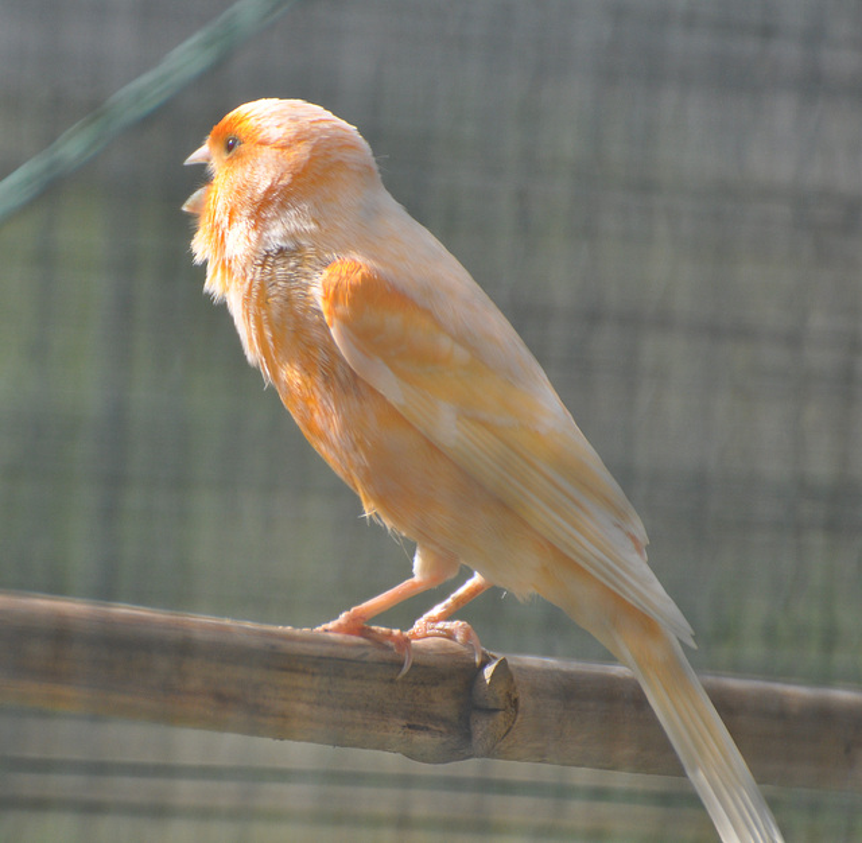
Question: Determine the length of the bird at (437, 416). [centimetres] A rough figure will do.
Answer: 13 centimetres.

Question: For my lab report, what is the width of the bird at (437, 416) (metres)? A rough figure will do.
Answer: 0.05 metres.

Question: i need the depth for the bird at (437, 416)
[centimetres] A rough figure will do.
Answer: 21 centimetres.

